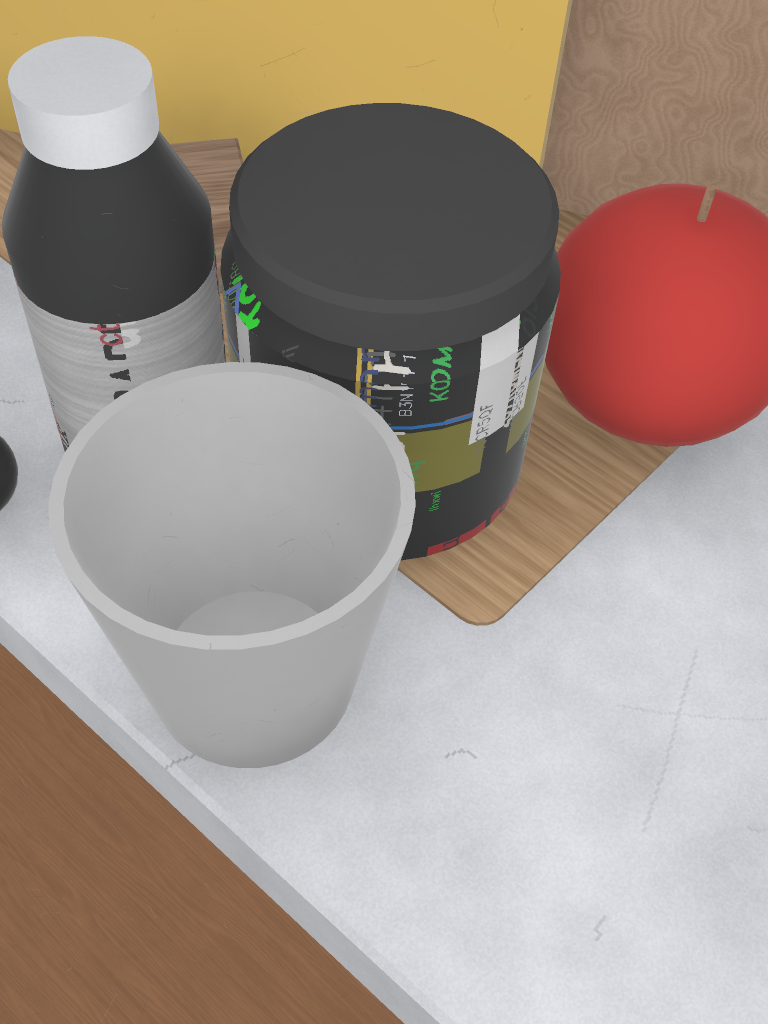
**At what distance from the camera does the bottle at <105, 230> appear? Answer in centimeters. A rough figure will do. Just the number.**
25

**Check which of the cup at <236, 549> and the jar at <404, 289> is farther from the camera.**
cup

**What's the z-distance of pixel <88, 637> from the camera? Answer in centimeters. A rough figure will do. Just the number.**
30

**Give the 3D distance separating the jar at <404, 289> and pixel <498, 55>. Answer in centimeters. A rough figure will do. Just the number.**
14

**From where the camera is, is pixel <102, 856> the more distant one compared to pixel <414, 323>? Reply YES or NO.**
YES.

